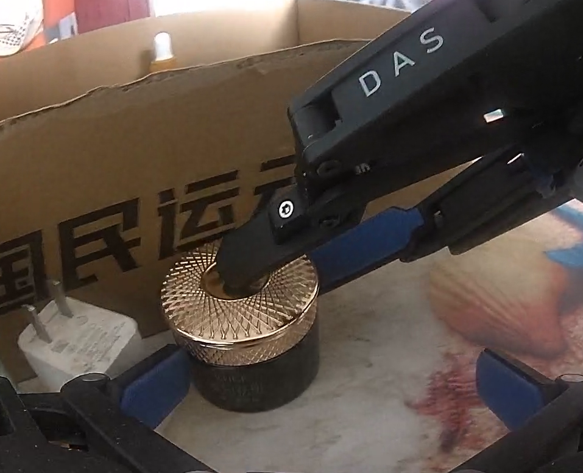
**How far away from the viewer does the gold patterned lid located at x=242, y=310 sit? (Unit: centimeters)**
15.1

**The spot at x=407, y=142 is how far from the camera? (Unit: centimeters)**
10.2

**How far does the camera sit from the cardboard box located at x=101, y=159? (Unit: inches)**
5.8

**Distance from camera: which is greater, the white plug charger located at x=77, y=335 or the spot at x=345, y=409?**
spot at x=345, y=409

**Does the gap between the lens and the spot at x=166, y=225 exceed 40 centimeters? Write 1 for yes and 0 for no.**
0

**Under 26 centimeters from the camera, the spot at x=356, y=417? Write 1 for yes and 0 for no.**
1

